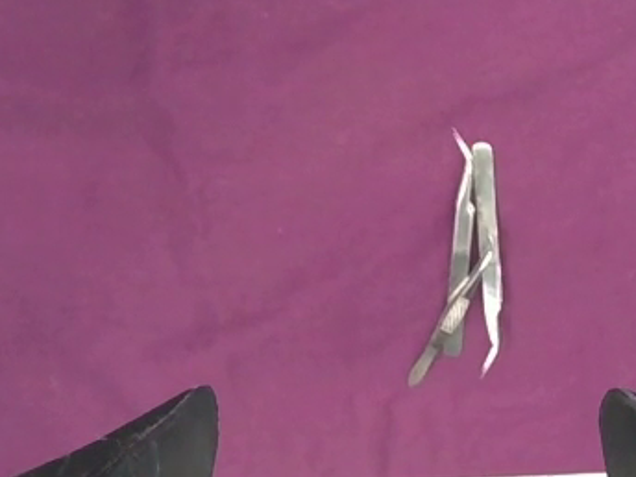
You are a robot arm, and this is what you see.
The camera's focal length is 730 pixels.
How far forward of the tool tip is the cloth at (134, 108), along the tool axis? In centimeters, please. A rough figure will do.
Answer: 23 centimeters
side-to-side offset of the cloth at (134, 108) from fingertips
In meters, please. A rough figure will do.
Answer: 0.14 meters to the left
